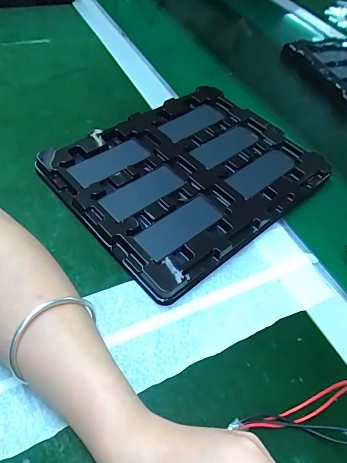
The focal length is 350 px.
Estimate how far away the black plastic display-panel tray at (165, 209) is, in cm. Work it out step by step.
Endpoints: (113, 258), (279, 129)
Physical span ≈ 24.3 cm
Span in pixels = sqrt((279 - 113)^2 + (258 - 129)^2) = 210 px
Depth = focal length * physical span / span in pixels = 350 * 24.3 / 210 = 40.5 cm
